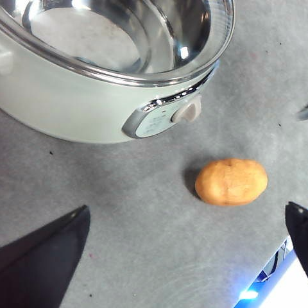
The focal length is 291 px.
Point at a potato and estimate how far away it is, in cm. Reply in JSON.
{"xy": [232, 182], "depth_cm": 34.8}
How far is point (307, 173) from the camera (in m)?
0.478
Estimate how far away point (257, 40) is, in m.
0.539
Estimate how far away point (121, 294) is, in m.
0.290
